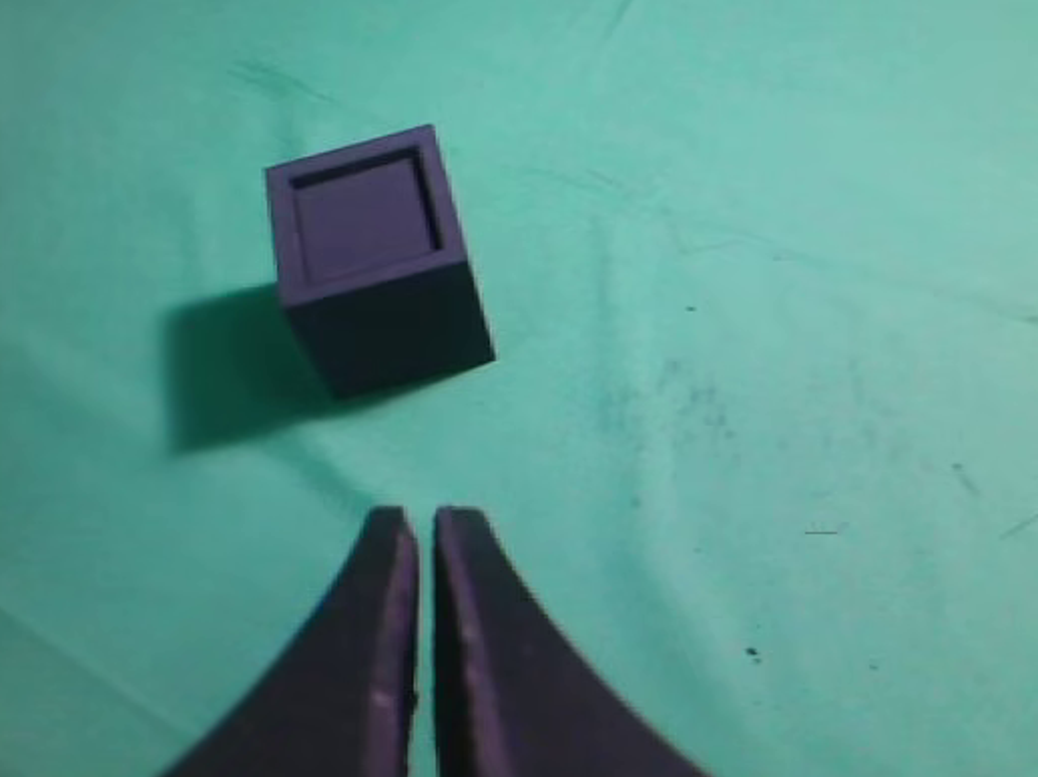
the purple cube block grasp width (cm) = 7.8
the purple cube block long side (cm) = 11.4
